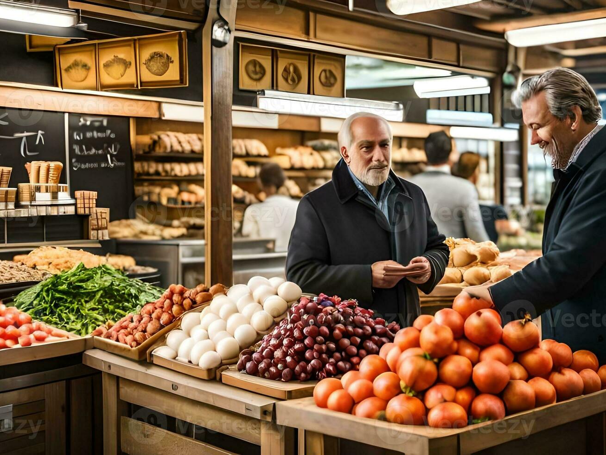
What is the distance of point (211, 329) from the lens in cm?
236

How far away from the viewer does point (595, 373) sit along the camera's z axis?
182 cm

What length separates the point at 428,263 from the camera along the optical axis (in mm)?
2717

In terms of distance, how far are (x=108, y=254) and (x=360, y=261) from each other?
2521 mm

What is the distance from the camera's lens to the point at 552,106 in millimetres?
2105

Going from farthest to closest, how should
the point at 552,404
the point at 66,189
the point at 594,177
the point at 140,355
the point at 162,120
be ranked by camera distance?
the point at 162,120 > the point at 66,189 > the point at 140,355 > the point at 594,177 > the point at 552,404

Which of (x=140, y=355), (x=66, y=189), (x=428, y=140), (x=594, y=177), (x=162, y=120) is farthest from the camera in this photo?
(x=428, y=140)

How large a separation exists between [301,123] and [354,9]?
147 centimetres

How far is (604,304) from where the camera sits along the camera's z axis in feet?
6.64

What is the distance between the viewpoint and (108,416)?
2664 millimetres

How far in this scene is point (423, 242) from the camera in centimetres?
294

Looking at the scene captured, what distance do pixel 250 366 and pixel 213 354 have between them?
178mm

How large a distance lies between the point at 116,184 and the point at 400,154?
425 centimetres

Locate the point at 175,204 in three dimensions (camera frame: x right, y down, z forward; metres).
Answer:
(-1.17, -0.21, 5.84)

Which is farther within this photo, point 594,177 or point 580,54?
point 580,54

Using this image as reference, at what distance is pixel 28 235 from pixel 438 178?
10.9ft

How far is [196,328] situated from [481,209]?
660 centimetres

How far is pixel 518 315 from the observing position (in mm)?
1978

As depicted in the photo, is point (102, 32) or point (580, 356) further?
point (102, 32)

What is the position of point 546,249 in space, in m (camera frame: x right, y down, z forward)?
(0.87, 0.08, 2.26)

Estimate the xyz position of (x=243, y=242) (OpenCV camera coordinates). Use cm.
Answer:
(-58, 14, 615)

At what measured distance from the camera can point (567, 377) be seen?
1718 millimetres

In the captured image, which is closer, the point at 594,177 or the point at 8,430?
the point at 594,177
